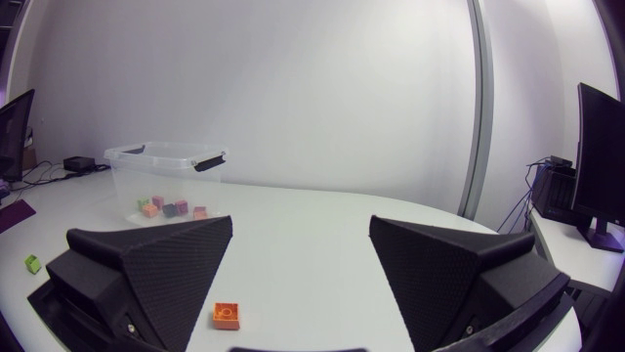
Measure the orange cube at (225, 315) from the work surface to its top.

Approximately 2.1 cm

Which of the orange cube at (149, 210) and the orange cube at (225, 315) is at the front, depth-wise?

The orange cube at (225, 315)

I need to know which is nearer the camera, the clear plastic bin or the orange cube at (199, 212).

The clear plastic bin

